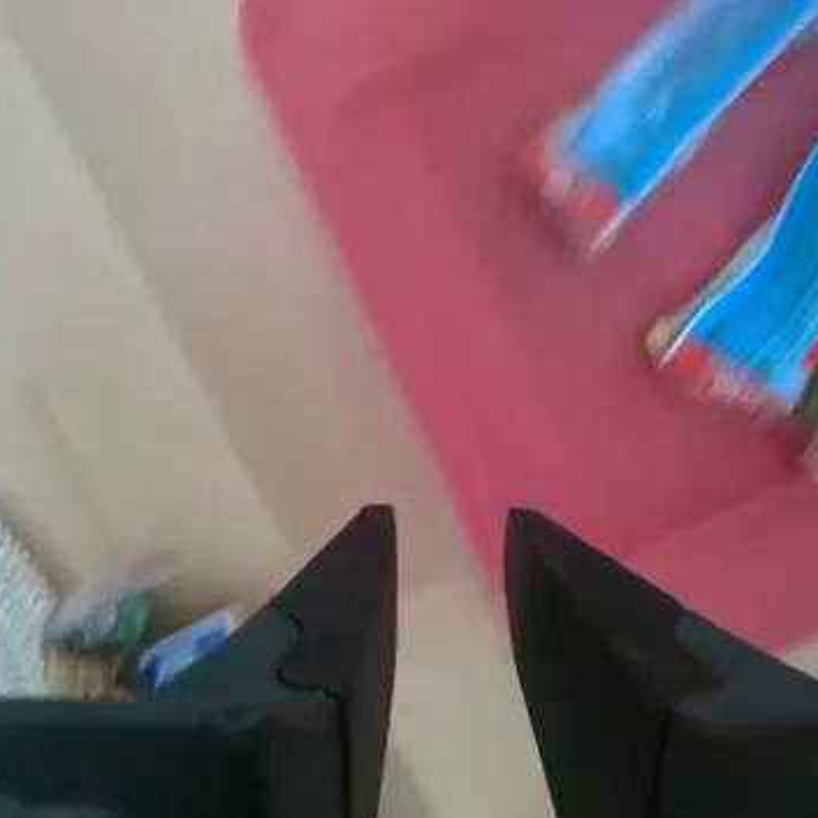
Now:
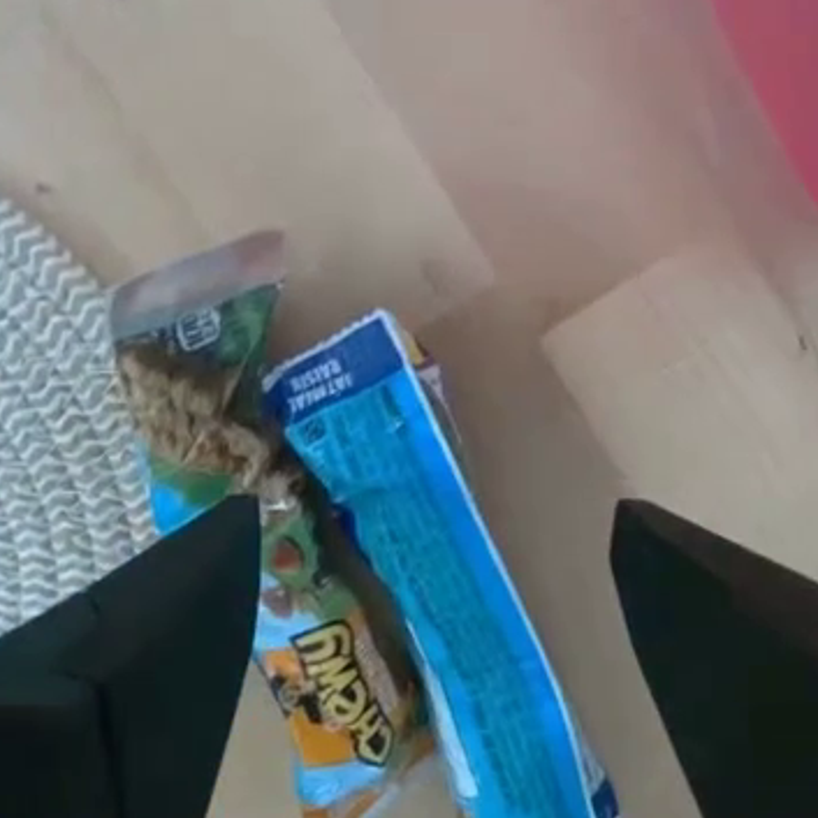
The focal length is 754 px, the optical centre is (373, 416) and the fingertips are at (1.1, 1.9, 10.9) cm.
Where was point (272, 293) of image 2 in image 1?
[154, 594]
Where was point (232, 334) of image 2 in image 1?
[124, 625]
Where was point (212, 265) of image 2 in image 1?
[116, 581]
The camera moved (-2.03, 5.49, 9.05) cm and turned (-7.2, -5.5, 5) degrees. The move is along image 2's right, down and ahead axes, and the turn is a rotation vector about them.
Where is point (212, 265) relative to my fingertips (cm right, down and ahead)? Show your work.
In image 1: (116, 581)
Lens distortion: small
With the camera's turn undone = (116, 581) rotated by (7.2, 5.5, -5) degrees = (209, 498)
Parallax in y = 498 - 265 = 233 px
Pixels from centre = 498 - 416 = 82 px
Depth = (focal length * move down - pixels from centre * move ahead) / parallax = (754 * 5.49 - 82 * 9.05) / 233 = (4139.46 - 742.1) / 233 = 3397.36 / 233 = 14.6 cm
Right of the camera = (x - centre x) * depth / focal length = (212 - 373) * 14.6 / 754 = -3.1 cm
Down from the camera = (y - centre y) * depth / focal length = (265 - 416) * 14.6 / 754 = -2.9 cm
From the fingertips = (right, down, depth) - fingertips = (-3.1, -2.9, 14.6) - (1.1, 1.9, 10.9) = (-4.2, -4.8, 3.7) cm
If I closed now, would that point be between the fingertips? no
